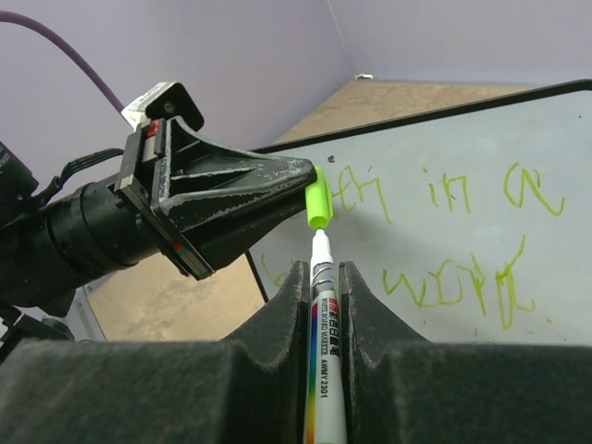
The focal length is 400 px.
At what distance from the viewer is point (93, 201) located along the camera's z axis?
24.7cm

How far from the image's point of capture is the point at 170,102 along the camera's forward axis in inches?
12.17

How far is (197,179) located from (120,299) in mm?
525

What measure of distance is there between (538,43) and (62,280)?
2.232 ft

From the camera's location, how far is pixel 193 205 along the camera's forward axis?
0.700 ft

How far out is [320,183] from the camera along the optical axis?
0.218 meters

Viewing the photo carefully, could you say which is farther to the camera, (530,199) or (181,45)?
(181,45)

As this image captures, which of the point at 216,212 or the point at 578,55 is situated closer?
the point at 216,212

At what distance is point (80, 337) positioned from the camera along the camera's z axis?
2.123ft

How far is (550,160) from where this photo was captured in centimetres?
23.1

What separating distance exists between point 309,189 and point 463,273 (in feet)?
0.497

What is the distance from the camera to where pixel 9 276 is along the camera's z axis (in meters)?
0.251

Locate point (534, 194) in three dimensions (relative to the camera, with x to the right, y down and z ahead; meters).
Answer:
(0.152, -0.018, 0.244)

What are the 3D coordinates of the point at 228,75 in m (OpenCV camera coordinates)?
(-0.127, -0.282, 0.789)

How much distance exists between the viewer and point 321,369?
0.095 metres

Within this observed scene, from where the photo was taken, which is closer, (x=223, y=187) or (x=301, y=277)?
(x=301, y=277)

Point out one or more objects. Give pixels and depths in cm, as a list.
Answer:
- marker [324,360]: 9.7 cm

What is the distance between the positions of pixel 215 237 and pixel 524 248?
0.671 ft
